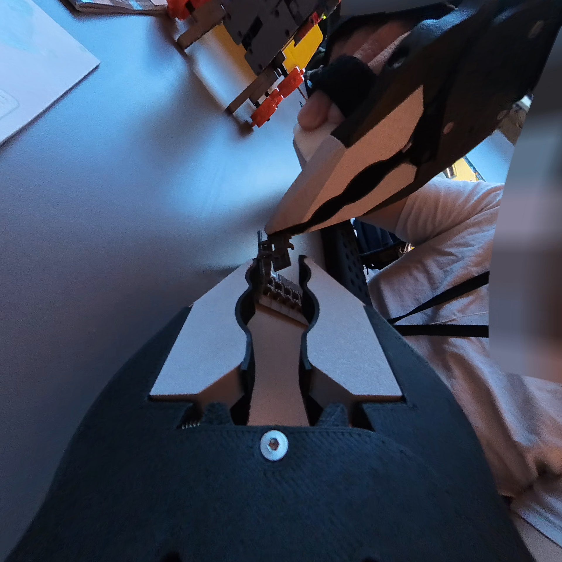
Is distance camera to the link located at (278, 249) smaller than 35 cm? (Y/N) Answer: Y
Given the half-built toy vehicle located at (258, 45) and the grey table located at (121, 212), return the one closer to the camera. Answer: the grey table
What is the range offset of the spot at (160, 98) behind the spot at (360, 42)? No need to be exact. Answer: 4 cm
